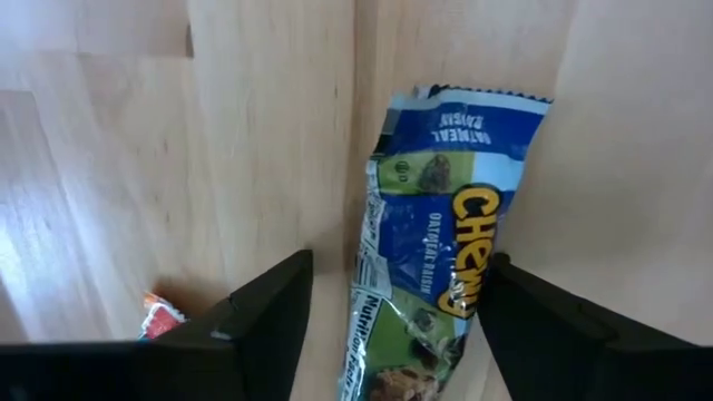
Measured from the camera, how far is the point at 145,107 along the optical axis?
8.9cm

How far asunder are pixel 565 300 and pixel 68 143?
0.411ft

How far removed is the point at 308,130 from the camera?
9.0cm

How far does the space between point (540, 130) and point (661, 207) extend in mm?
40

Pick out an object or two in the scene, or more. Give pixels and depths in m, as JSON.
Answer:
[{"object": "blue granola bar", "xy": [440, 240], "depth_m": 0.081}]

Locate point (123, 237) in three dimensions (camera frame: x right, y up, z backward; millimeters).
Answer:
(-69, -10, -105)

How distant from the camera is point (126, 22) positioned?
0.266 ft

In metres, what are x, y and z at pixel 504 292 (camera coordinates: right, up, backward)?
(0.034, -0.021, -0.085)

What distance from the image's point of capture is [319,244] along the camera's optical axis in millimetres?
103

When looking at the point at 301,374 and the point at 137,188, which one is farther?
the point at 301,374

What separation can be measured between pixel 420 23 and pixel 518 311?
0.219ft

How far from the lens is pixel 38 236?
0.348ft

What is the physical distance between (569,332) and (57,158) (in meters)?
0.127

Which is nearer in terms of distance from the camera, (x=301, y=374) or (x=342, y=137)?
(x=342, y=137)

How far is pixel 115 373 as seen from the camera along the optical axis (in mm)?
35

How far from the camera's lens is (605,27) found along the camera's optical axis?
0.254ft

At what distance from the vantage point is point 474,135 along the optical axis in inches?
2.90

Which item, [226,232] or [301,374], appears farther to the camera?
[301,374]
